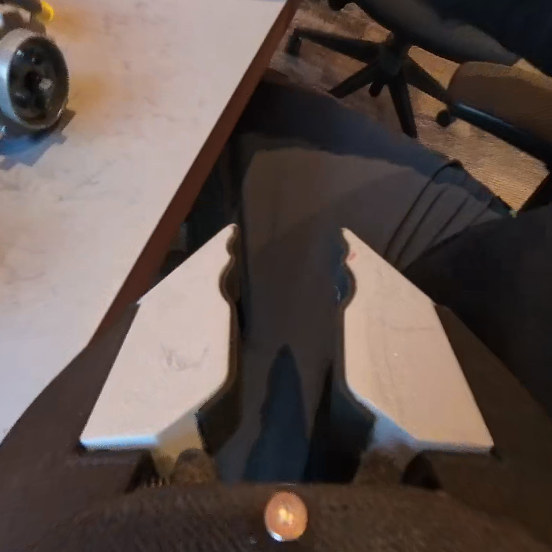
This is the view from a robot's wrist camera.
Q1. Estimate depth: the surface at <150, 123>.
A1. 154 mm

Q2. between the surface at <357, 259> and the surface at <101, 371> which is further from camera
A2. The surface at <357, 259>

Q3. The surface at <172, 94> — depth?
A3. 164 mm

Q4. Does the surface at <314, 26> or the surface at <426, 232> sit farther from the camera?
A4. The surface at <314, 26>

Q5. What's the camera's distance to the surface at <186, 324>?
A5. 88 mm

